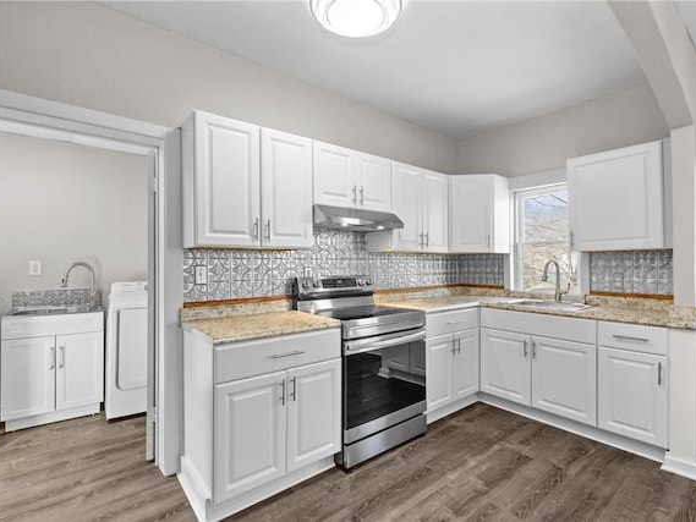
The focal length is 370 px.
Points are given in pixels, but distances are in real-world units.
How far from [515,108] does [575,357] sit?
2.23 meters

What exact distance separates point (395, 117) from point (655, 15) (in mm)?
2202

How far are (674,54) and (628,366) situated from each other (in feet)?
6.13

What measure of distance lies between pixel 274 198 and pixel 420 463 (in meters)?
1.93

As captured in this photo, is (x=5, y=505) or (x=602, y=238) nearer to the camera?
(x=5, y=505)

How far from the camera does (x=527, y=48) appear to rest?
2.44 m

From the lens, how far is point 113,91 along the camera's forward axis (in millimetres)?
2135

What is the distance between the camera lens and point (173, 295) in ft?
7.63

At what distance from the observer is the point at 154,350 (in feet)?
7.97

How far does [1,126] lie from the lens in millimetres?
2250

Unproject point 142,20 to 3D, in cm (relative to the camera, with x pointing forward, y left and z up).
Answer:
(222, 119, 140)

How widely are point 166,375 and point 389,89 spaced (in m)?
2.66

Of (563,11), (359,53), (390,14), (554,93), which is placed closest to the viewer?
(390,14)

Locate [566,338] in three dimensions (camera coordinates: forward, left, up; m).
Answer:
(2.70, -1.61, -0.57)

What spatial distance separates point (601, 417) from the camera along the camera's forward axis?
2.54 m

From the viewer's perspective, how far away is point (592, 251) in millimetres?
2946

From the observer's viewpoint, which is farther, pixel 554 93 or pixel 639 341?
pixel 554 93

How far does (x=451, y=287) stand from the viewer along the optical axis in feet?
13.6

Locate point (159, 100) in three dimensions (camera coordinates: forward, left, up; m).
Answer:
(2.28, 1.13, 0.96)

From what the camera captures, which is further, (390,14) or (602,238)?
(602,238)

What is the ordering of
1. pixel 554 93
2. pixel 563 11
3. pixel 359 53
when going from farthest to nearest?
pixel 554 93
pixel 359 53
pixel 563 11

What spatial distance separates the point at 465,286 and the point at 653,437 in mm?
2114

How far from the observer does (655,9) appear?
1.68 m
